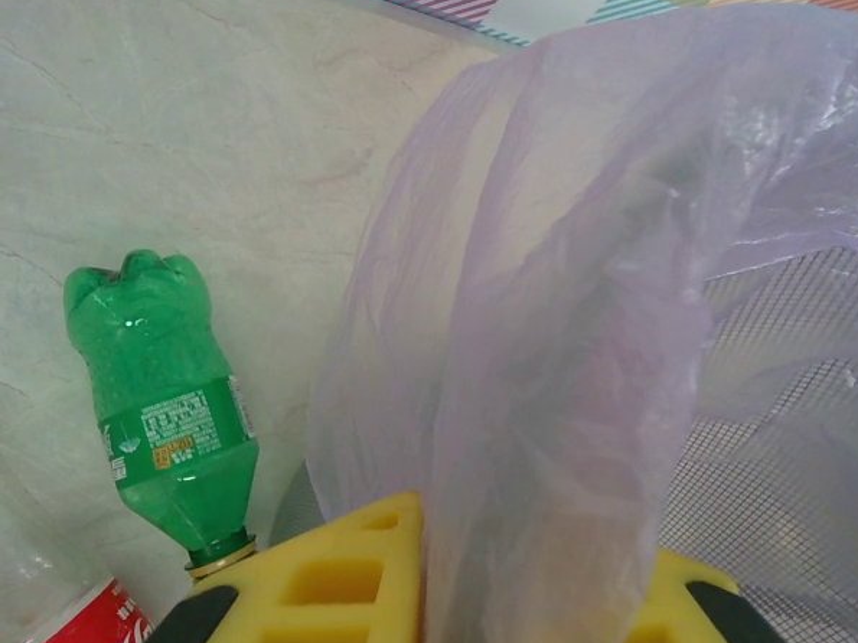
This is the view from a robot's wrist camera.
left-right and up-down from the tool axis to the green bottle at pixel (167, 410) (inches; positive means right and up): -4.8, -2.8
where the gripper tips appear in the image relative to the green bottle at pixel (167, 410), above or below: below
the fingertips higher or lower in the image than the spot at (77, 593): higher
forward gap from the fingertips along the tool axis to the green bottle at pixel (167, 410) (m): 0.131
